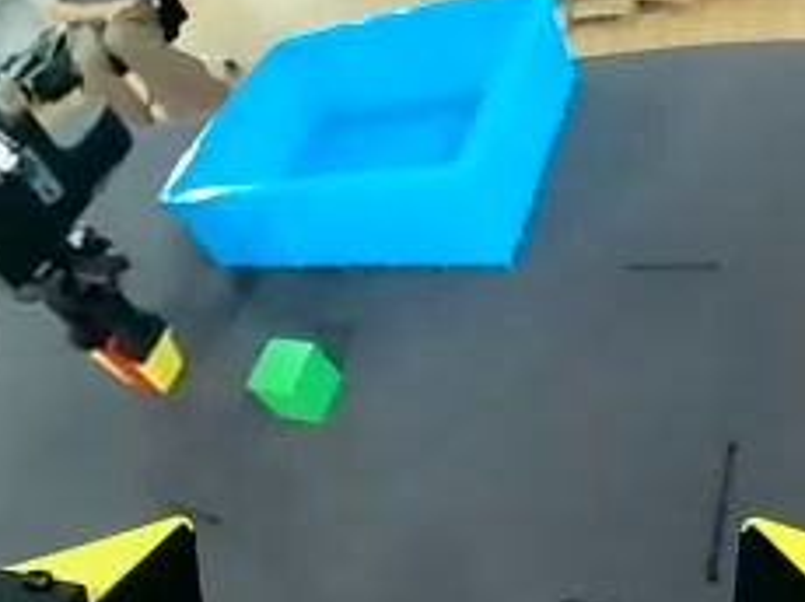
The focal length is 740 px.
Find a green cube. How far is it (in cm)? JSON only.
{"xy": [295, 379], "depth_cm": 35.0}
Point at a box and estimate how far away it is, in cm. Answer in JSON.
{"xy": [351, 225], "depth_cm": 39.1}
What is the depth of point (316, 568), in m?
0.307
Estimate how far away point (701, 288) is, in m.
0.330
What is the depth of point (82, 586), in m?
0.077
